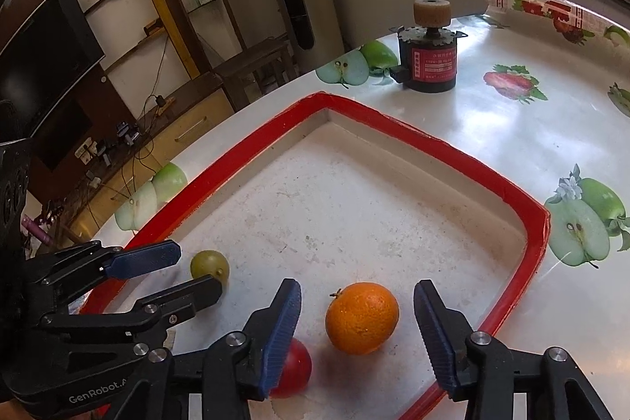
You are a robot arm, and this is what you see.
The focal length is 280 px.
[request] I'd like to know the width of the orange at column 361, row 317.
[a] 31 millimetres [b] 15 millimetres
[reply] a
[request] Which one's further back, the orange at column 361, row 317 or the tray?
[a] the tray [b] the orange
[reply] a
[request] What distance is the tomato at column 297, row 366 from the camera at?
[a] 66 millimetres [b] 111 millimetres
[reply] b
